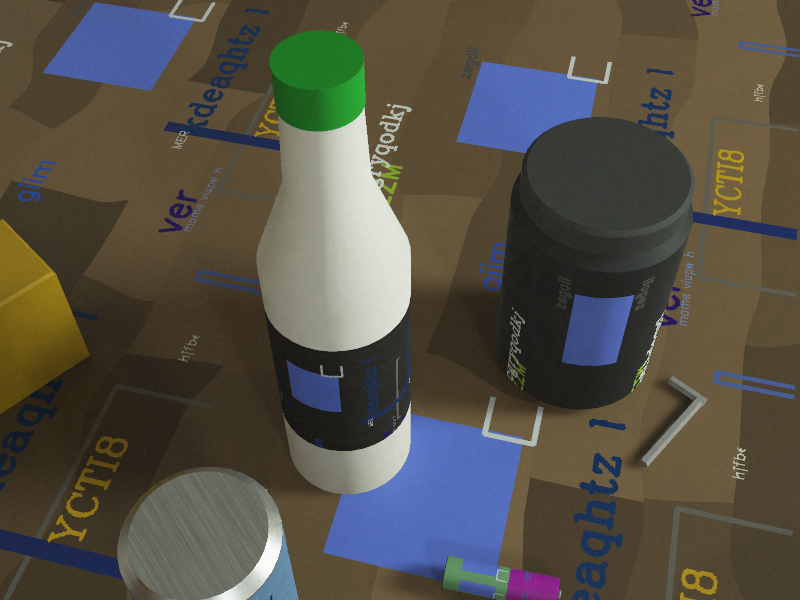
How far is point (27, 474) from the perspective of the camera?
491mm

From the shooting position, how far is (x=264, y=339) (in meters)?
0.541

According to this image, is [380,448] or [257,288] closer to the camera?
[380,448]

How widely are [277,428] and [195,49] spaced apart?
0.315 metres

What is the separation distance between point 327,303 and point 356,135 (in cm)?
6.8

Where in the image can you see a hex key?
(676, 423)

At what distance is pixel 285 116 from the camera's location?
1.071 ft

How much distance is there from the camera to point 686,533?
1.538 ft

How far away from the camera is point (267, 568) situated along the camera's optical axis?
32.0 centimetres

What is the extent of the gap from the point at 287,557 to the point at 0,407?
0.769 ft

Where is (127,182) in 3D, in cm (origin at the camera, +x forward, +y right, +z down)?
(61.7, -16.5, -7.1)

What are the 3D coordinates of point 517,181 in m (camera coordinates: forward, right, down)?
(0.456, 0.053, -0.053)

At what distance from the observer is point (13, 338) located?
487mm

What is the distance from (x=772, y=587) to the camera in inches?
17.80

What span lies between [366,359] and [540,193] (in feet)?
0.334

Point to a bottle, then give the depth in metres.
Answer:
(335, 276), 0.367 metres

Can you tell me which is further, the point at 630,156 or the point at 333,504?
the point at 333,504

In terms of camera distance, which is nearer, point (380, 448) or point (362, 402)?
point (362, 402)

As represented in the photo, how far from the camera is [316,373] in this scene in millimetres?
407
